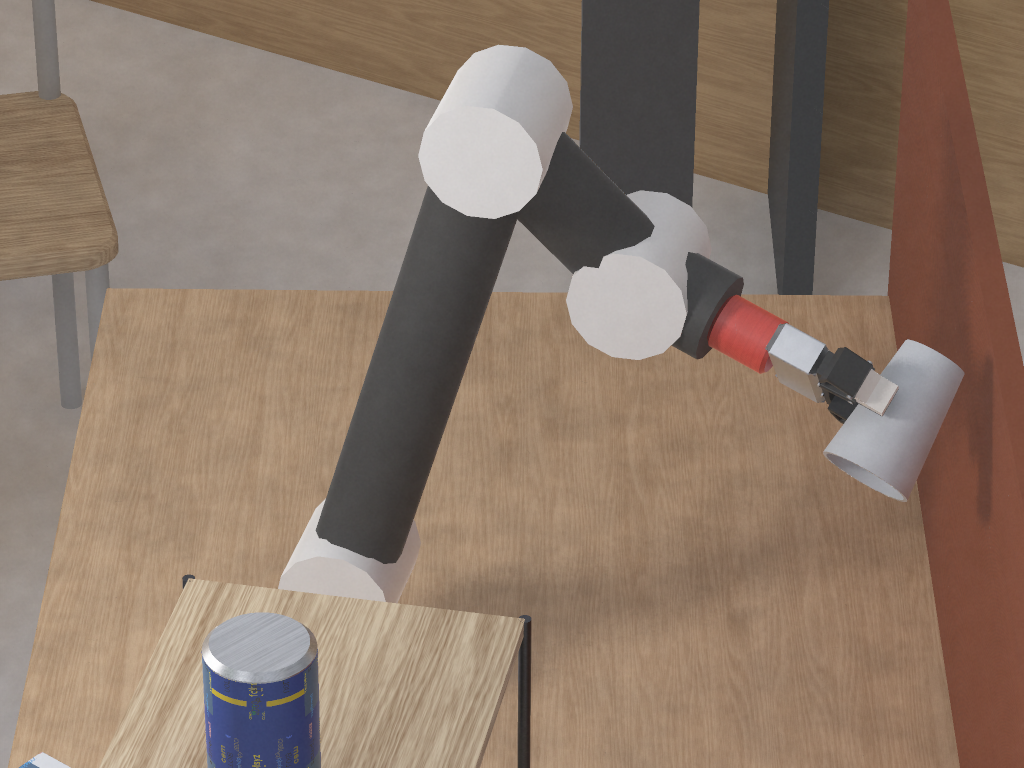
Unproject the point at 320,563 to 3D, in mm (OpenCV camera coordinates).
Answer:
(-148, 138, 2798)

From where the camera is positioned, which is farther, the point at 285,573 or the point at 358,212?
the point at 358,212

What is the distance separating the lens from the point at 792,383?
8.864 ft

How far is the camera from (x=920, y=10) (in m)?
3.199

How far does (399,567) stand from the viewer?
283.7 cm

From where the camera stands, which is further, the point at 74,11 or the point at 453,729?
the point at 74,11

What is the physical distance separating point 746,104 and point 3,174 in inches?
50.80

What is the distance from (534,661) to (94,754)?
0.369m

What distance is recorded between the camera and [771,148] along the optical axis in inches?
205.54

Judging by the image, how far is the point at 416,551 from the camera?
9.437ft

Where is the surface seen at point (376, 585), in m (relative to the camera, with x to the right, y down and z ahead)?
(-0.104, 0.155, 2.796)

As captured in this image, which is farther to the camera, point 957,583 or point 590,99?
point 590,99

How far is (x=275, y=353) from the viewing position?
3.367 meters

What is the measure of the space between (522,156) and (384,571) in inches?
15.99

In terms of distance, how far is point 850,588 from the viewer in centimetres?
305.3

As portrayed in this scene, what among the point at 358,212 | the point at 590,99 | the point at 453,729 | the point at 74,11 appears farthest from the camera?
the point at 74,11

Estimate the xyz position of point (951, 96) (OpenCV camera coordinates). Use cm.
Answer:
(36.4, -23.8, 300.6)

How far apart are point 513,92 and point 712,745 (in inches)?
23.36

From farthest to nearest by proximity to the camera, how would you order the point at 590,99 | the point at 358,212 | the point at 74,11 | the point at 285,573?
the point at 74,11
the point at 358,212
the point at 590,99
the point at 285,573

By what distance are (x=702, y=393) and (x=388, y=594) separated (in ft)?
1.937

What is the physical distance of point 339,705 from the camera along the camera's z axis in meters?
2.224

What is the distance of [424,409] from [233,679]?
696 mm

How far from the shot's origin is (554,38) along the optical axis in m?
5.374
